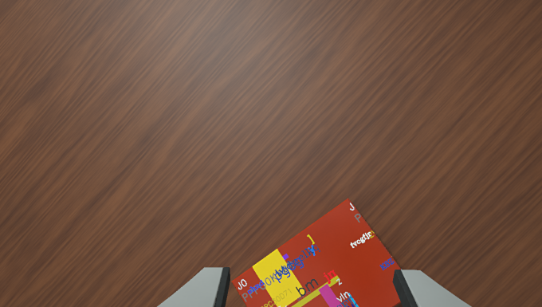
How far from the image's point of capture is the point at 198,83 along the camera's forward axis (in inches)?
11.31

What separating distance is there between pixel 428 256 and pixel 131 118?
252 millimetres

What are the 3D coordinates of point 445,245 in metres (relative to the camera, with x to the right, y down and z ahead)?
(0.115, 0.060, 0.224)

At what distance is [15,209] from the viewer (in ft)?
1.024

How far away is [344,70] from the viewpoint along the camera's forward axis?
0.849 ft

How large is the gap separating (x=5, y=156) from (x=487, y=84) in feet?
1.320

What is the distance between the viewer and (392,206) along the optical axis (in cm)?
23.5

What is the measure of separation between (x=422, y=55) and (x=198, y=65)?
0.171m

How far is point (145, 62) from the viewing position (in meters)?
0.303

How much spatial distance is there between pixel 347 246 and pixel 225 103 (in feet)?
0.479

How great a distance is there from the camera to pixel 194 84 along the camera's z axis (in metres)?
0.288

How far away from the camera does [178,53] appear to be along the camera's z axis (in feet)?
0.971

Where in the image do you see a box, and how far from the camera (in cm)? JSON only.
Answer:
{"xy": [322, 276], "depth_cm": 20.5}

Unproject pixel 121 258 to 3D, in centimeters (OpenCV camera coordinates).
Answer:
(-12.0, 8.5, 27.9)

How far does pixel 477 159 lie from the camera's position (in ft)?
0.746
